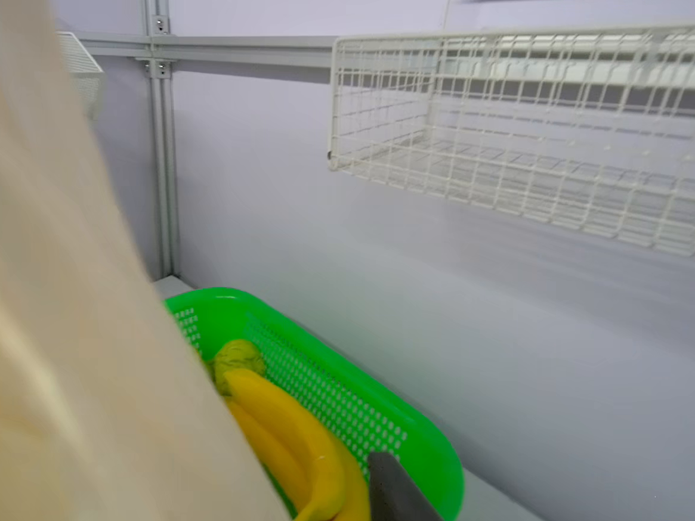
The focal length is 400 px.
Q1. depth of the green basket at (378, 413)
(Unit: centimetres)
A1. Maybe 41.1 cm.

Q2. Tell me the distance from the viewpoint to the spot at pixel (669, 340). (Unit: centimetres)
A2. Around 37.3 cm.

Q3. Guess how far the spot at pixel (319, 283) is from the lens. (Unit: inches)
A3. Looks like 22.0 in.

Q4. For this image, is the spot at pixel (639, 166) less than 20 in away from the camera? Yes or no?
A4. Yes.

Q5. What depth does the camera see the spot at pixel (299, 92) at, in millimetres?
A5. Roughly 498 mm.

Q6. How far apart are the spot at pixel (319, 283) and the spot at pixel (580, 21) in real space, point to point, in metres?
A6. Best guess: 0.364 m.

